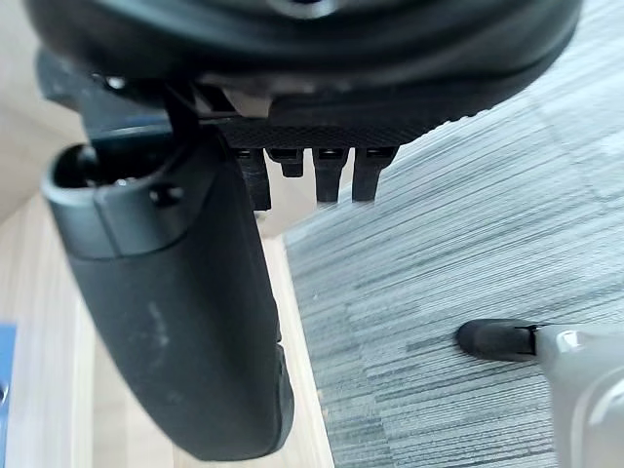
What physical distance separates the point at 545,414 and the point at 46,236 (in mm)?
730

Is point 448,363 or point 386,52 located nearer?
point 386,52

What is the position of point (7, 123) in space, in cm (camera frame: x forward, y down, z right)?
(30.4, -12.0, -33.5)

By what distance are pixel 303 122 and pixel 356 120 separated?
0.037ft

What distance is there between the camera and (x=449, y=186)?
1.946 ft

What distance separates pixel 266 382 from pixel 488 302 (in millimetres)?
538

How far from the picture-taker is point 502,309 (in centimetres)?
50.2

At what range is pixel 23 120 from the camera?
12.14 inches

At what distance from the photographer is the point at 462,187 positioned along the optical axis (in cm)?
58.2

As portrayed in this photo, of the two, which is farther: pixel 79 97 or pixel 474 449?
pixel 474 449

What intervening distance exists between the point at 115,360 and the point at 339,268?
0.592m

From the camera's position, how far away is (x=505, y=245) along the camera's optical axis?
52.5cm

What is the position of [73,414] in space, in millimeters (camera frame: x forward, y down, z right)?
(259, 163, -222)

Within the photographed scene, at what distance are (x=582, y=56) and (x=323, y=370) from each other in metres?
0.804

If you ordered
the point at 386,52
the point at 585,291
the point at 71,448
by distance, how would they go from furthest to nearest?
the point at 585,291 → the point at 71,448 → the point at 386,52

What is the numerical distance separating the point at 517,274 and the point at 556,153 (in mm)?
234

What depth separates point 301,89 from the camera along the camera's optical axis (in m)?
0.048

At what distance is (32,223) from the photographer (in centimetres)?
36.4

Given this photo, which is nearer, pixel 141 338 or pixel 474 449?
pixel 141 338

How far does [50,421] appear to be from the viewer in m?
0.265

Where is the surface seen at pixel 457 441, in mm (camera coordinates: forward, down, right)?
(481, 340, 229)

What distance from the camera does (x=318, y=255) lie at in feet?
2.224

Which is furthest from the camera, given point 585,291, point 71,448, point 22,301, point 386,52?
point 585,291
